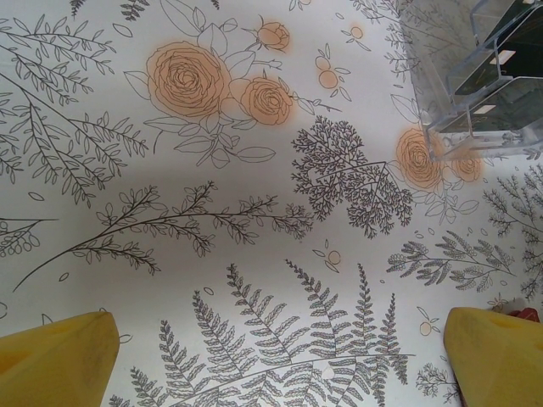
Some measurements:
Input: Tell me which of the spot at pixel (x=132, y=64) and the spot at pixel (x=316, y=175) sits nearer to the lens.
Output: spot at pixel (x=132, y=64)
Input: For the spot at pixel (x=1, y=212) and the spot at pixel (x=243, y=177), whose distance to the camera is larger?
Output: spot at pixel (x=243, y=177)
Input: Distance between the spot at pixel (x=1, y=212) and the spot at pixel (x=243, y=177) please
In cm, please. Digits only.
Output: 9.9
